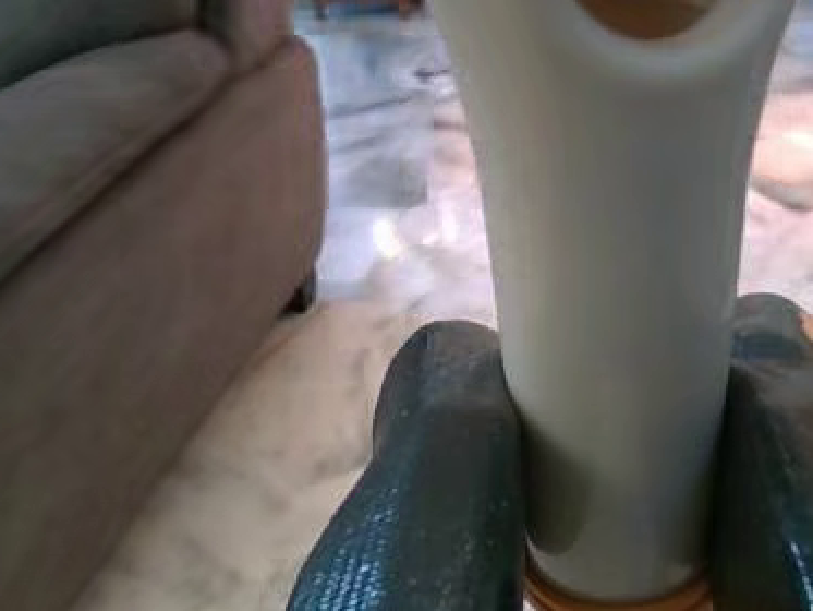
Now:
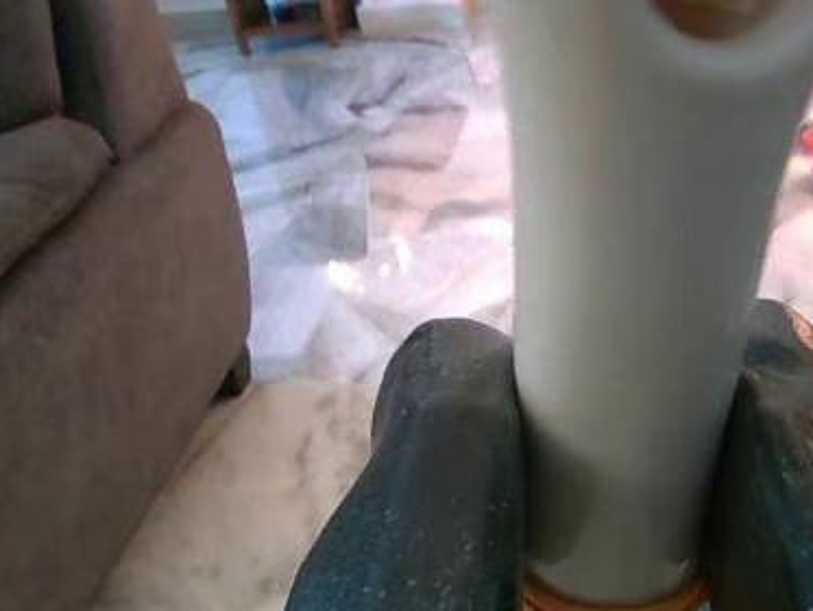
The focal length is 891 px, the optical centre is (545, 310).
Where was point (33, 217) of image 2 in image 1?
[169, 110]
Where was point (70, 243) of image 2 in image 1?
[194, 138]
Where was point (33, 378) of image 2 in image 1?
[155, 248]
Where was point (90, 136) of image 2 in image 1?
[216, 50]
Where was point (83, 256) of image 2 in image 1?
[204, 151]
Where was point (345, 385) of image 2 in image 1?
[400, 311]
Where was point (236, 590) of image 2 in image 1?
[296, 469]
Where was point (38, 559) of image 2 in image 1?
[143, 405]
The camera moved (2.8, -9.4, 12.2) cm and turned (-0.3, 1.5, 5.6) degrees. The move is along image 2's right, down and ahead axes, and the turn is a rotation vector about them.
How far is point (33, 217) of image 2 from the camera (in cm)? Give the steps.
Match in image 1: (169, 110)
Lens distortion: small
With the camera's turn undone = (169, 110) rotated by (0.3, -1.5, -5.6) degrees = (123, 142)
Disparity in x = 123 − 33 = 90 px
Pixels from centre = 123 − 545 = -422 px
Depth = (focal length × move right − pixels from centre × move ahead) ÷ disparity = (891 × 2.8 − (-422) × 12.2) ÷ 90 = (2494.8 − (-5148.4)) ÷ 90 = 7643.2 ÷ 90 = 84.9 cm
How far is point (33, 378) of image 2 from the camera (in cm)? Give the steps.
Match in image 1: (155, 248)
Lens distortion: small
With the camera's turn undone = (155, 248) rotated by (0.3, -1.5, -5.6) degrees = (122, 283)
Disparity in y = 283 − 378 = -95 px
Pixels from centre = 283 − 310 = -27 px
Depth = (focal length × move down − pixels from centre × move ahead) ÷ disparity = (891 × (-9.4) − (-27) × 12.2) ÷ (-95) = (-8375.4 − (-329.4)) ÷ (-95) = -8046 ÷ (-95) = 84.7 cm
